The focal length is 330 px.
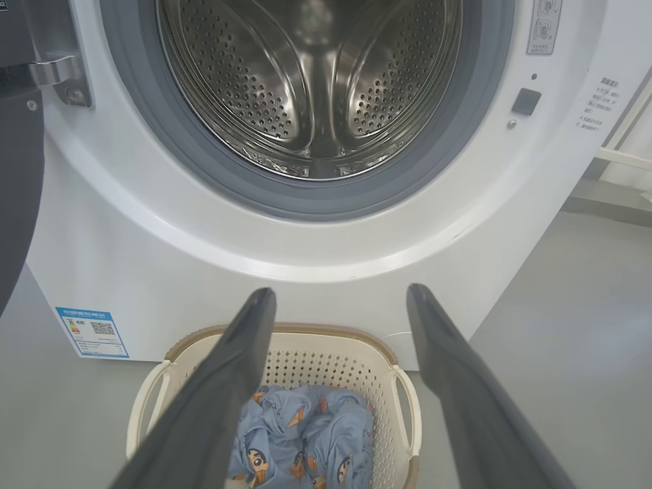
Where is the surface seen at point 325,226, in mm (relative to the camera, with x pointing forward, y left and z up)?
(387, 0, 20)

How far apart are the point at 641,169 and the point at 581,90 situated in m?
1.447

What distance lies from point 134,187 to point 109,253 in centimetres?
9.0

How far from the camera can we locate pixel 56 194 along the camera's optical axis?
32.5cm

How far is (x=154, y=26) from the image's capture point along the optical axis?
0.854ft

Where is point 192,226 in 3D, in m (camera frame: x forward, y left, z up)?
(0.373, 0.144, 0.019)

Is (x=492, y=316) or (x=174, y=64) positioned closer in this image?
(x=174, y=64)

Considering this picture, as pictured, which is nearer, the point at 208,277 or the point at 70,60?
the point at 70,60

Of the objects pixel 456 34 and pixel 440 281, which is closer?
pixel 456 34

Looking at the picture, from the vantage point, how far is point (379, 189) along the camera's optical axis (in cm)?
35.3

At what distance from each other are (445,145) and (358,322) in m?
0.268

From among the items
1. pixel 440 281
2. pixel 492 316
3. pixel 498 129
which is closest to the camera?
pixel 498 129

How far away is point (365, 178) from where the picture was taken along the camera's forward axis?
14.23 inches

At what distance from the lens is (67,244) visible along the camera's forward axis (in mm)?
365

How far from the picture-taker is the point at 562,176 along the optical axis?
13.01 inches

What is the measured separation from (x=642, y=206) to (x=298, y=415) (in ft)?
5.144

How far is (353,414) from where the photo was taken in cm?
40.9

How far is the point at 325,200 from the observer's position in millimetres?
364

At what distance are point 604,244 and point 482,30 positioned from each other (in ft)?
3.863

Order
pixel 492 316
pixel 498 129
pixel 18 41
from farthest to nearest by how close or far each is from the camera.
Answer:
pixel 492 316 → pixel 498 129 → pixel 18 41

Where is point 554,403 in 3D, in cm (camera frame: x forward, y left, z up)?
(58.2, -41.5, -29.0)

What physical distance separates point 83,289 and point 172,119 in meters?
0.249

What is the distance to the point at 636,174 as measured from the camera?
4.175ft
